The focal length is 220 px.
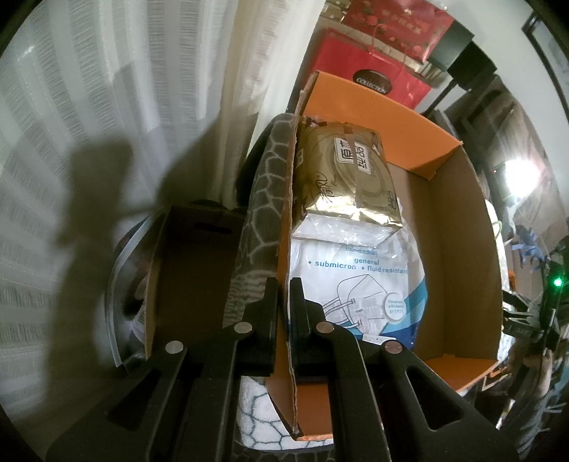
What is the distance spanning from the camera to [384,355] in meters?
0.063

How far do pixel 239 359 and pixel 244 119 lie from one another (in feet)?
0.948

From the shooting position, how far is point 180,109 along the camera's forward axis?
221 millimetres

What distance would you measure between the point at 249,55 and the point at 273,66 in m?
0.035

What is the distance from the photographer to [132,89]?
0.494 feet

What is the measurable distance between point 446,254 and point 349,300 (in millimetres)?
179

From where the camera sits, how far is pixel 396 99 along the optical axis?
488 millimetres

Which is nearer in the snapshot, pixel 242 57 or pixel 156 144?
pixel 242 57

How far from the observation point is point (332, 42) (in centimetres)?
36.1

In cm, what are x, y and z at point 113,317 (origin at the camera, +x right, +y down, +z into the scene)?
(-28.0, 14.4, 26.2)

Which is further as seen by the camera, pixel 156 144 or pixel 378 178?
pixel 156 144

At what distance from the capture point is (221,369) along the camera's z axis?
2.34 inches

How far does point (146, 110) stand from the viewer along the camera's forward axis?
0.194 metres

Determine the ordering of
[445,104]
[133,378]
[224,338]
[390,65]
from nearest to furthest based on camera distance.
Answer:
[133,378] < [224,338] < [390,65] < [445,104]

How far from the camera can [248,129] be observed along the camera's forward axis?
0.971ft

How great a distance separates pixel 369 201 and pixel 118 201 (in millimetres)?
303

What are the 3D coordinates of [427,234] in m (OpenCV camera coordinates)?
(0.200, 0.005, 0.262)

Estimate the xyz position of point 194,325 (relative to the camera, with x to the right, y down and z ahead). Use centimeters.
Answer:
(-17.0, 17.9, 36.7)

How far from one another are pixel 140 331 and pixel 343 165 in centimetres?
47.3

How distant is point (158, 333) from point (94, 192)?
0.906 feet

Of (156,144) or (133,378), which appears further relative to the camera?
(156,144)

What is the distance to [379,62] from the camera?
1.270 ft

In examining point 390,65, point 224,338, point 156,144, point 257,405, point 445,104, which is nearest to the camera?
point 224,338
